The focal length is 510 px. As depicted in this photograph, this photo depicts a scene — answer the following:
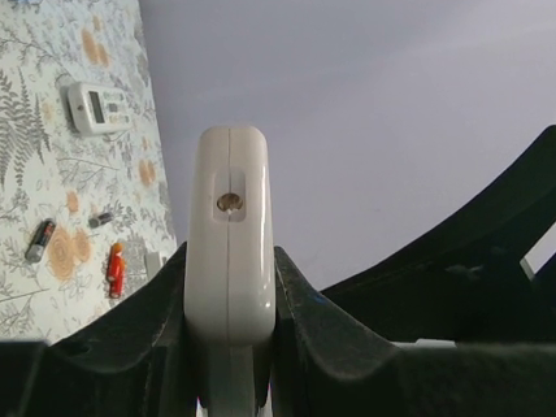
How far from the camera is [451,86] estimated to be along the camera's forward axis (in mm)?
818

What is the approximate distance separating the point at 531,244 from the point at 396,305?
0.051m

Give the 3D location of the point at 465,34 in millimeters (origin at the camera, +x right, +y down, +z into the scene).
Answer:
(298, -278, 825)

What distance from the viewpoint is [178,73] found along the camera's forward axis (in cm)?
85.0

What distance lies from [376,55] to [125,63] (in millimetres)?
402

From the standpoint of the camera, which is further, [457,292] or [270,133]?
[270,133]

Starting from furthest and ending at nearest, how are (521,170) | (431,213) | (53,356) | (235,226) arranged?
(431,213) → (521,170) → (235,226) → (53,356)

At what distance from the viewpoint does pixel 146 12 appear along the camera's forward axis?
865 mm

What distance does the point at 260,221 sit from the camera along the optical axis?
0.328 ft

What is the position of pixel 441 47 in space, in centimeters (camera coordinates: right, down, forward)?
(26.0, -25.8, 82.6)

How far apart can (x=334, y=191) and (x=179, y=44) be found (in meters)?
0.362

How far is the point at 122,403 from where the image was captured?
0.151ft

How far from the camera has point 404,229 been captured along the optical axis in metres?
0.802

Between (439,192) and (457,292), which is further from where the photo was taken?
(439,192)

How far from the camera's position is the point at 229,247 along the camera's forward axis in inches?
3.78

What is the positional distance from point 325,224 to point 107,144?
383 millimetres

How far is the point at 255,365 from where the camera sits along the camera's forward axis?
0.321 feet

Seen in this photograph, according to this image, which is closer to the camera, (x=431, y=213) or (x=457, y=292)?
(x=457, y=292)

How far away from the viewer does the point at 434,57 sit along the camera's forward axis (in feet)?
2.705

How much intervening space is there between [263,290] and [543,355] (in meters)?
0.060

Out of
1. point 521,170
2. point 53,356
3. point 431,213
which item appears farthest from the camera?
point 431,213

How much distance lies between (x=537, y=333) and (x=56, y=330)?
31.5 cm

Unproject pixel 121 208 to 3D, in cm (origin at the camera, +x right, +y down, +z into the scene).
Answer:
(-17.3, 0.0, 55.3)
